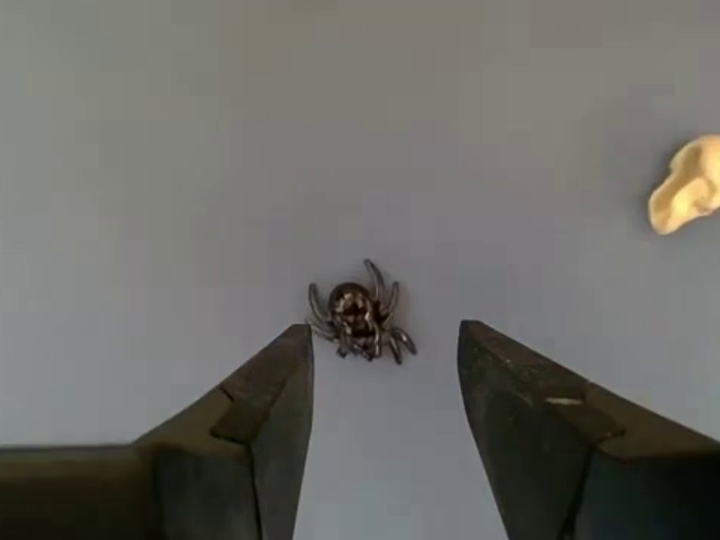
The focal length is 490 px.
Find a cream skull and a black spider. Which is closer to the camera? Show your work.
Cream skull: pixel (704, 183), depth ≈ 11.1 cm
Black spider: pixel (359, 317), depth ≈ 13.5 cm
Depths: 11.1 < 13.5
Answer: cream skull
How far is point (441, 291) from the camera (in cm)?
13.4
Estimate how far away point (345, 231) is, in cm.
13.5
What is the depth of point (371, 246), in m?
0.135
